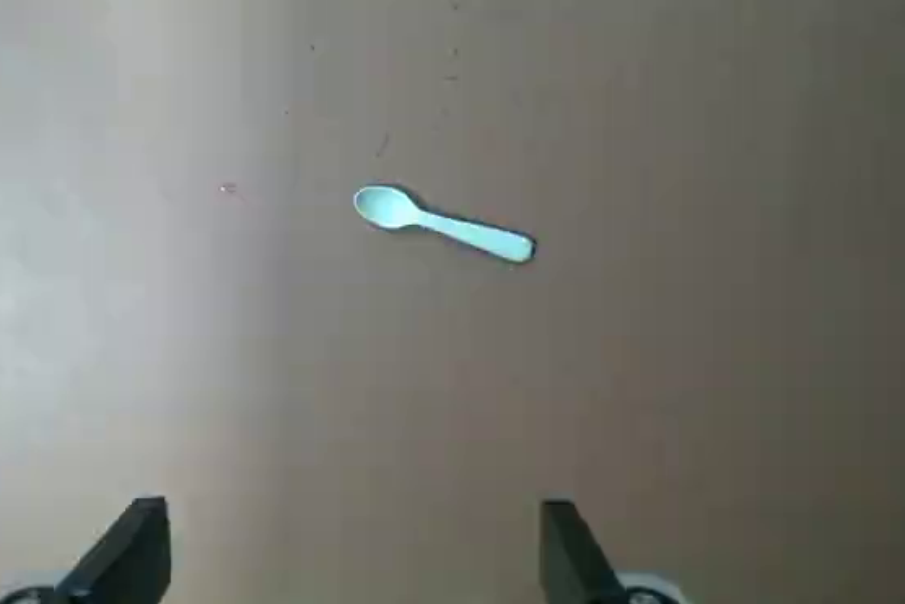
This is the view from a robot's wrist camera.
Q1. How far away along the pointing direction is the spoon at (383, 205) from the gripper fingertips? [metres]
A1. 0.395m

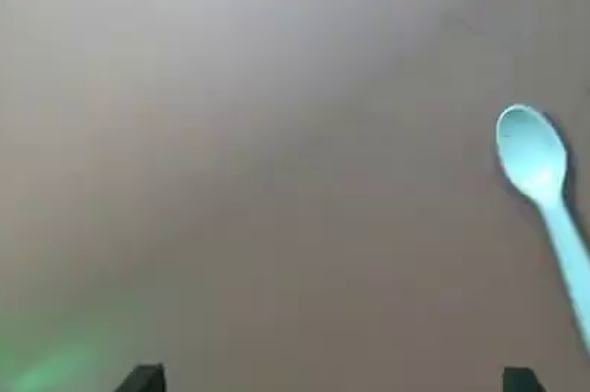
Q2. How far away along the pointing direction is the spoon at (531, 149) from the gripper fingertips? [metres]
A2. 0.163m

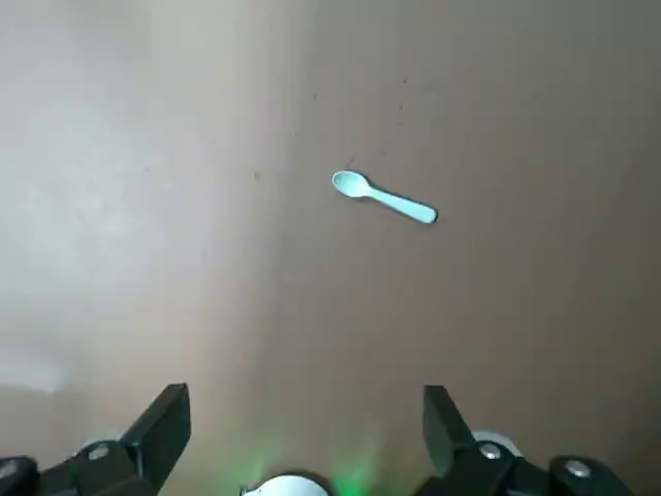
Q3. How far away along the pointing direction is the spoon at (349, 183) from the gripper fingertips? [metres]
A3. 0.432m

